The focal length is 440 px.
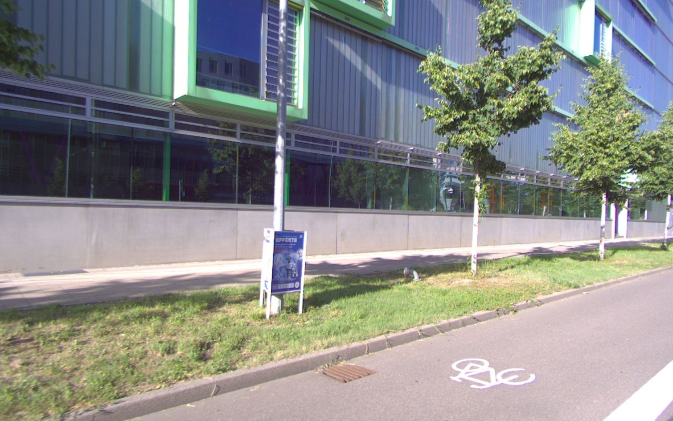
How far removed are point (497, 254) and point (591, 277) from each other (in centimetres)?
458

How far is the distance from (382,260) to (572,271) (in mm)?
4912

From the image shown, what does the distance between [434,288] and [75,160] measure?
7.82 meters

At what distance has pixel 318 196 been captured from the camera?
13.9 metres

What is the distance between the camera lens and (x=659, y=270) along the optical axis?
571 inches

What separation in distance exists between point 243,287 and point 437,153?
487 inches

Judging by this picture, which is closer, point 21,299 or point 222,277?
point 21,299

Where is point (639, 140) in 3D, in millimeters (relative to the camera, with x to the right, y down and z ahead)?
(10693, -2383, 16568)

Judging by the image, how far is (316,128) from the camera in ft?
44.9

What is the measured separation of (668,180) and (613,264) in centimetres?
1307

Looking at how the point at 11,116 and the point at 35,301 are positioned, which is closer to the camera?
the point at 35,301

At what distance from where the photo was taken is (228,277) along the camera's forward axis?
339 inches

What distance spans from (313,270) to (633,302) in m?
6.20

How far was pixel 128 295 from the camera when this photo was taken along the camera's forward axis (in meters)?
6.67

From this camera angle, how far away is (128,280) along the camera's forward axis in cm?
785

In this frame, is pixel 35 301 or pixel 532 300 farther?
pixel 532 300

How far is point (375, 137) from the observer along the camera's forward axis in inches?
614

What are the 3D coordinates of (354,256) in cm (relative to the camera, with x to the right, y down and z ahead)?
(54, 133, 1333)

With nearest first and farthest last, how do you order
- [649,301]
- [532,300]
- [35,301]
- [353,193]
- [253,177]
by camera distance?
[35,301], [532,300], [649,301], [253,177], [353,193]

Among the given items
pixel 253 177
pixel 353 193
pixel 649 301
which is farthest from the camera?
pixel 353 193

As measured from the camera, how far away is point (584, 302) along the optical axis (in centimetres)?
857

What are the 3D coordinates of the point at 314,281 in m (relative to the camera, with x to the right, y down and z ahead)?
(-0.44, 1.34, 8.66)

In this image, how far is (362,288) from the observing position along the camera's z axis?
8.25 metres
